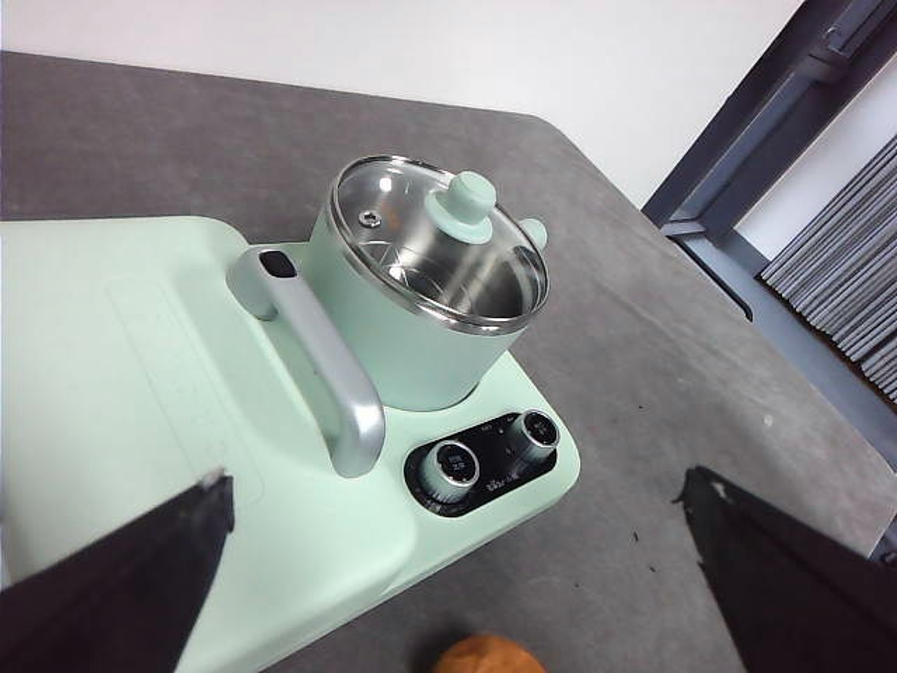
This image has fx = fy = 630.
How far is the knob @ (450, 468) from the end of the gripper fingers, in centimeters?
Close to 27.2 cm.
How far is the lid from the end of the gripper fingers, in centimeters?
Close to 30.5 cm.
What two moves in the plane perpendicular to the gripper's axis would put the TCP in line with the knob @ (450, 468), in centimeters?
It's 0.6 cm to the left and 14.2 cm down in the gripper's frame.
